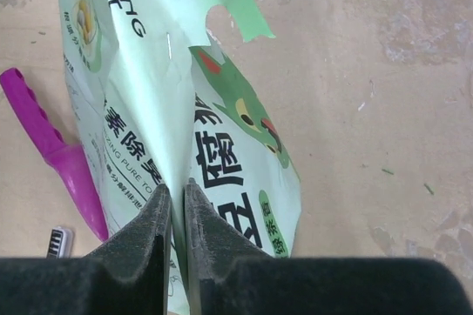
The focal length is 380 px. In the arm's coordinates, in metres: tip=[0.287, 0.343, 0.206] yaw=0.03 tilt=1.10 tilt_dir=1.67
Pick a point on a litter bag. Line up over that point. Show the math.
Litter bag: pixel (176, 125)
Spot straight below the gripper: (212, 211)
Offset right in the picture ≈ 0.001 m
Offset up in the picture ≈ 0.024 m
Picture right, in the arm's axes = (cos(yaw), sin(yaw)) = (cos(0.03), sin(0.03)) = (1.000, 0.030)
Picture up, in the arm's axes = (-sin(yaw), cos(yaw)) = (-0.030, 1.000)
Move = offset right × picture right + offset up × picture up = 0.001 × (1.000, 0.030) + 0.024 × (-0.030, 1.000) = (0.000, 0.024) m
Goal = tip + move = (0.287, 0.343) + (0.000, 0.024) = (0.287, 0.367) m
Distance to move = √(0.000² + 0.024²) = 0.024 m
Lined up before moving (within 0.02 m)? 0.024 ≥ 0.02, so no
